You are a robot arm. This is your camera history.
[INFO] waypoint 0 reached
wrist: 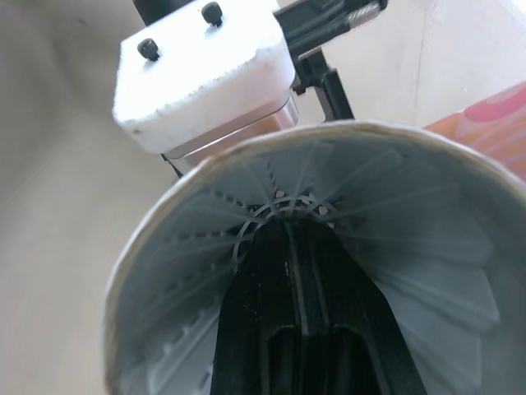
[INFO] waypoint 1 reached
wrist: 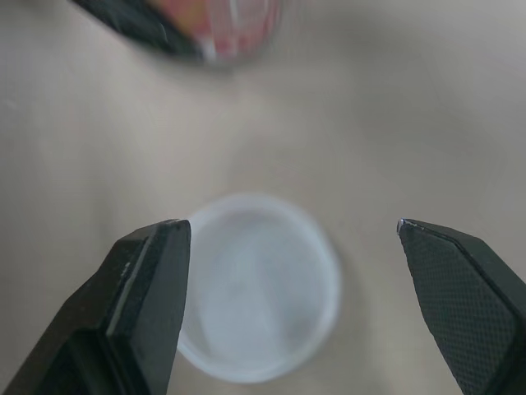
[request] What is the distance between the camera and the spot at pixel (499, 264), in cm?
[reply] 6.9 centimeters
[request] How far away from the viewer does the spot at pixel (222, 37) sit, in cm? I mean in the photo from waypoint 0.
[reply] 8.1 centimeters
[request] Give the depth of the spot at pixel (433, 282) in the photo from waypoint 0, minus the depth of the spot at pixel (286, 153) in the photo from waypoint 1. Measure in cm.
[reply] -7.1 centimeters
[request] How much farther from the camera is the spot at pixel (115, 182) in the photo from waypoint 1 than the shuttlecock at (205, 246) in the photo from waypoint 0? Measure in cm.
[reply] 7.1 centimeters
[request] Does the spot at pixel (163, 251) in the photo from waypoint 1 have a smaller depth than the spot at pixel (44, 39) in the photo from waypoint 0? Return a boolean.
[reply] true
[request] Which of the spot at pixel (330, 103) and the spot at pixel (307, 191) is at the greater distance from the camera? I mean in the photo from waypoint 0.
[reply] the spot at pixel (330, 103)
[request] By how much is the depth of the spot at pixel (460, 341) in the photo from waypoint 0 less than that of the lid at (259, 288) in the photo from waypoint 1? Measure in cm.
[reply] 6.0 centimeters
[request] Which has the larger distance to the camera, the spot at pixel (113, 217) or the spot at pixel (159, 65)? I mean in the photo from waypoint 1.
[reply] the spot at pixel (159, 65)
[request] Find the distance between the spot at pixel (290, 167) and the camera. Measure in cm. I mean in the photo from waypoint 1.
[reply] 14.5 centimeters
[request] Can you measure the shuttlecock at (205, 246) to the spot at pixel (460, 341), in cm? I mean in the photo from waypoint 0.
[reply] 6.1 centimeters
